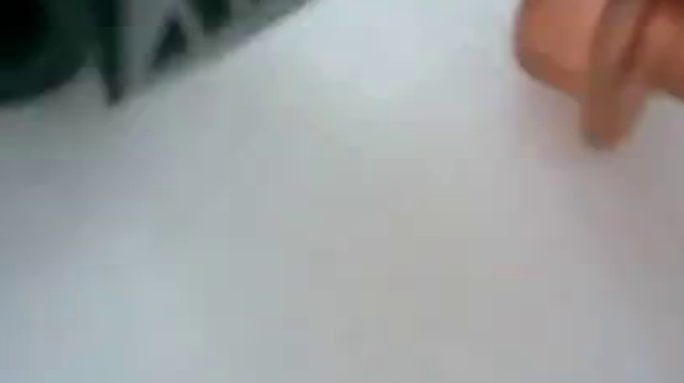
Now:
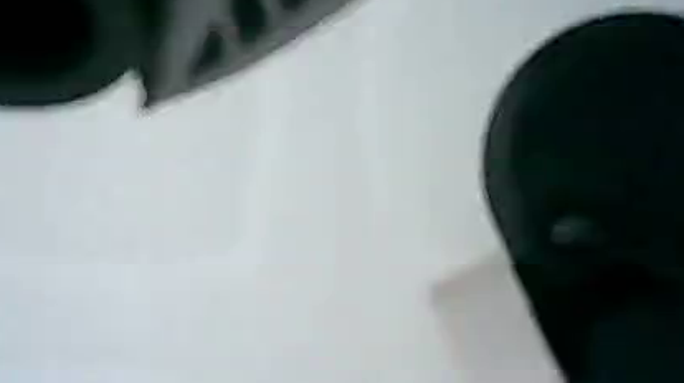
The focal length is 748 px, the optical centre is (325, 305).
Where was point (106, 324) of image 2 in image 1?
out of view
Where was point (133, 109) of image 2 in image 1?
[299, 71]
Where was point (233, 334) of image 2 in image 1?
out of view
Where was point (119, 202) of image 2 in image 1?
[231, 244]
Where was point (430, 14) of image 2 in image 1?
out of view
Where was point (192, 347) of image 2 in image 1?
out of view
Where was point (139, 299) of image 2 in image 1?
out of view
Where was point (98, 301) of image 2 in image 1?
out of view
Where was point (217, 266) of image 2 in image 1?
out of view
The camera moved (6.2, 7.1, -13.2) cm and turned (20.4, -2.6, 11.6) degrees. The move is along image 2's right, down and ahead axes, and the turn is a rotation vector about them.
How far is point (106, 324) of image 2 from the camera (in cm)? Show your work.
Match in image 1: out of view, so can't triangulate
Estimated depth ~ 25.9 cm
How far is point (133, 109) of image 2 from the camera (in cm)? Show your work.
Match in image 1: (299, 71)
Lens distortion: small
Corrected for the turn = (299, 71) rotated by (-20.4, 2.6, -11.6) degrees = (315, 349)
Disparity in y = 349 - 109 = 240 px
Pixels from centre = 349 - 305 = 44 px
Depth = (focal length * move down - pixels from centre * move ahead) / disparity = (748 * 7.1 - 44 * (-13.2)) / 240 = (5310.8 - (-580.8)) / 240 = 5891.6 / 240 = 24.5 cm
